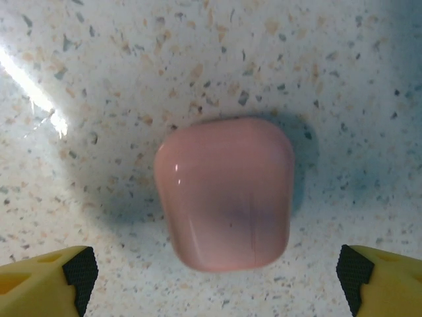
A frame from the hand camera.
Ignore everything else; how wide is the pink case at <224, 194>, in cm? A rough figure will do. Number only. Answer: 4
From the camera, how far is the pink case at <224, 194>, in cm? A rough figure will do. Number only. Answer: 8
